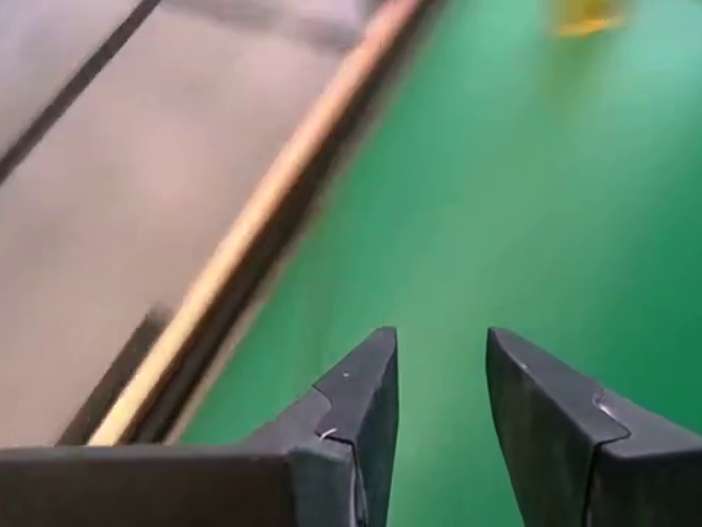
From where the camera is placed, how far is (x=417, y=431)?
0.980 ft

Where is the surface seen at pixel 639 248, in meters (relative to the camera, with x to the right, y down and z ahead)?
(0.212, -0.011, 0.328)

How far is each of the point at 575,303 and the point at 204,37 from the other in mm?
1763

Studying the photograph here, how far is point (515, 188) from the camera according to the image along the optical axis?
0.36m

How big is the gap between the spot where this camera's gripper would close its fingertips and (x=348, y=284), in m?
0.24

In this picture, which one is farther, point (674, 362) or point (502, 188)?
point (502, 188)

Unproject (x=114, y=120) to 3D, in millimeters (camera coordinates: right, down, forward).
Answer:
(-760, -462, 1616)

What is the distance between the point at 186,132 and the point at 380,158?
1324 mm

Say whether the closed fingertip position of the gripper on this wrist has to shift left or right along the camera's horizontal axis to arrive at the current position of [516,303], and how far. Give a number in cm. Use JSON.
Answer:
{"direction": "right", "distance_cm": 9.6}

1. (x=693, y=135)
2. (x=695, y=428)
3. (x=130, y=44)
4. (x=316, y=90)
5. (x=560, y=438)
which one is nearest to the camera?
(x=560, y=438)

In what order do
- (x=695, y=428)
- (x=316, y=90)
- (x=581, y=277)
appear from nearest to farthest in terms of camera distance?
(x=695, y=428) < (x=581, y=277) < (x=316, y=90)

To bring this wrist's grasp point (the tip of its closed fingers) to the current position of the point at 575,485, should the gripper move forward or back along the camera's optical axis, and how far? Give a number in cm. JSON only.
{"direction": "back", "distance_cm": 4.8}

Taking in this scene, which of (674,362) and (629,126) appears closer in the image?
(674,362)

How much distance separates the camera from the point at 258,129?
4.980 feet

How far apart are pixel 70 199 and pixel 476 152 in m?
1.47

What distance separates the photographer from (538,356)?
0.274 feet

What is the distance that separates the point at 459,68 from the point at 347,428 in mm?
420

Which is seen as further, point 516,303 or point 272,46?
point 272,46

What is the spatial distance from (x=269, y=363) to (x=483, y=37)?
0.35 meters

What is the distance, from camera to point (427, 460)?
290 millimetres

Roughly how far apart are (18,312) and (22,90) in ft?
2.75

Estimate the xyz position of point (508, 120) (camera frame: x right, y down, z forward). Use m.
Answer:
(0.133, -0.121, 0.390)

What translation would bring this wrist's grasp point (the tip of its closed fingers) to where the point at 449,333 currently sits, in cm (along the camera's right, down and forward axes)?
(4.7, 2.8, 21.4)

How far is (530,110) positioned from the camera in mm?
391

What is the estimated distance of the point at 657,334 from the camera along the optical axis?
0.30 m

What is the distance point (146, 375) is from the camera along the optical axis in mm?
326

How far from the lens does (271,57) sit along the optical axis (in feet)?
5.39
